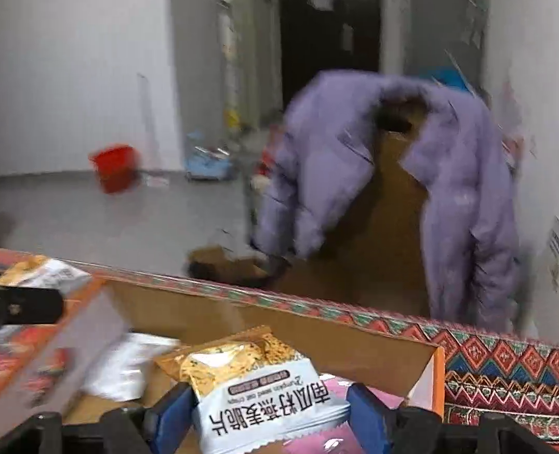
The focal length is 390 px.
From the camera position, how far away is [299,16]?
3.970 metres

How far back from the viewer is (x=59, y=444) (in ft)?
0.207

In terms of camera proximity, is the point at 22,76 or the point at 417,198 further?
the point at 22,76

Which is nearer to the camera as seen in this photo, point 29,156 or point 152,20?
point 152,20

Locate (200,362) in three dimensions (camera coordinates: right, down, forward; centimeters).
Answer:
(-2.9, 4.9, 13.3)

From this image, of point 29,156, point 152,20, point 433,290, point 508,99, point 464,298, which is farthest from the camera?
point 29,156

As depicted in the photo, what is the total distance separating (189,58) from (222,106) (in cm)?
69.3

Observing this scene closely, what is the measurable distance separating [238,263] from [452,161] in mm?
744

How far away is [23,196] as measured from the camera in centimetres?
285.8

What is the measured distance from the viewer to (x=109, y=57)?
2.402 meters

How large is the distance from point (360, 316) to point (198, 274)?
0.910 m

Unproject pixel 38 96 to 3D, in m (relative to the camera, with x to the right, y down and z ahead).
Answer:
(-1.995, -1.212, 2.692)

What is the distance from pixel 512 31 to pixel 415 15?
0.815 m

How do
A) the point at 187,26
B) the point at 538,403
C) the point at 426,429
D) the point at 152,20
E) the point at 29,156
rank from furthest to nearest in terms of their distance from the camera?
the point at 29,156 → the point at 187,26 → the point at 152,20 → the point at 538,403 → the point at 426,429

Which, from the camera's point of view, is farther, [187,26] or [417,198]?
[187,26]

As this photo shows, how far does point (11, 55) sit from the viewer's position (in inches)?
99.93

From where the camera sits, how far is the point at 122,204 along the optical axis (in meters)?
2.497

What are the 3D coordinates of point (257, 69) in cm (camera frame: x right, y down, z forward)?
(-21.8, -169.1, 388.3)

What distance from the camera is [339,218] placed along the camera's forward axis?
101.4cm

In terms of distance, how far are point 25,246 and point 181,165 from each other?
1.233 meters

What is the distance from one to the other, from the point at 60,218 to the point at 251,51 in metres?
2.467

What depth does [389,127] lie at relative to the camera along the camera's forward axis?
2.982 ft

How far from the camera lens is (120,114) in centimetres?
262.7
